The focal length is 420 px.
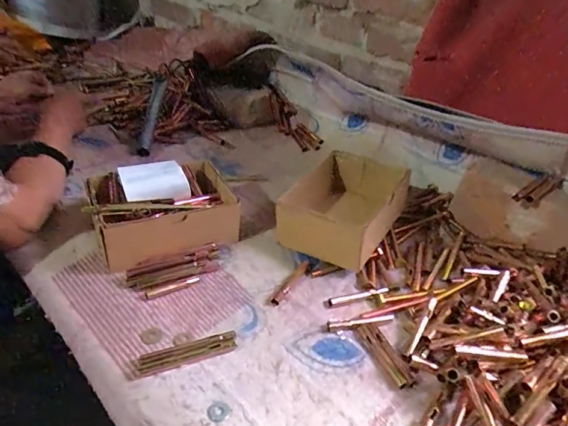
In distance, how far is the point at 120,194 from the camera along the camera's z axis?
587 millimetres

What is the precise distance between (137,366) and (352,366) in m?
0.230

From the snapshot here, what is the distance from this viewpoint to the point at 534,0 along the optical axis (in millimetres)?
602

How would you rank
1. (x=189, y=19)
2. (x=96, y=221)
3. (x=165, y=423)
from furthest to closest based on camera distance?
(x=189, y=19) > (x=96, y=221) > (x=165, y=423)

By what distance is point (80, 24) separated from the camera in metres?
1.123

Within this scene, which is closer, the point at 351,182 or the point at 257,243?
the point at 257,243

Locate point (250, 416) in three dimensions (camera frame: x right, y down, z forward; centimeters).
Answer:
(-3.2, 19.7, 41.2)

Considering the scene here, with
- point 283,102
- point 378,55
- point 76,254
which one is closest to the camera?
point 76,254

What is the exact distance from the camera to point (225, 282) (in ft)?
1.791

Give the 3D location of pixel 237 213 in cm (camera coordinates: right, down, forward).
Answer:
(-6.4, 0.1, 58.9)

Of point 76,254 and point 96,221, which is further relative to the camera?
point 76,254

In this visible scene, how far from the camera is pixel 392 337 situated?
1.680ft

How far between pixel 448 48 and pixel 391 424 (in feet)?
1.861

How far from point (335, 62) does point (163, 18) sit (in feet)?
1.787

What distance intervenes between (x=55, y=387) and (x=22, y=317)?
12.3 cm

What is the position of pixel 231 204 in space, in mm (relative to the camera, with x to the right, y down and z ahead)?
(-71, -11, 578)

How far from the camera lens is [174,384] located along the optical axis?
0.429 meters

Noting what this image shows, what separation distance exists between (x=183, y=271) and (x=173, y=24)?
0.899 m

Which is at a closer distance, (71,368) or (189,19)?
(71,368)

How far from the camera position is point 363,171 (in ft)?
2.294

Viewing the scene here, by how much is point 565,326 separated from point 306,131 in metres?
0.617

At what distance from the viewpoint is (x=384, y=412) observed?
42.9 centimetres

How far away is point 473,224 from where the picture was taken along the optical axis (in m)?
0.680
